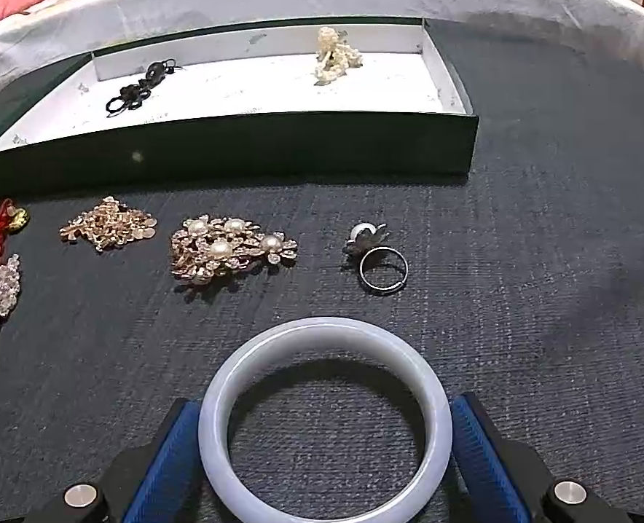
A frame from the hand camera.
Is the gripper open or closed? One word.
Open

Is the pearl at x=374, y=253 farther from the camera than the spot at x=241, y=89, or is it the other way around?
The spot at x=241, y=89

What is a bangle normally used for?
It is worn around the wrist as jewelry.

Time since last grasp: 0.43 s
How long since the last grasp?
0.43 s

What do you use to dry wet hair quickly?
A hair dryer

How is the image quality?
The picture is fairly well lit but a bit soft and grainy.

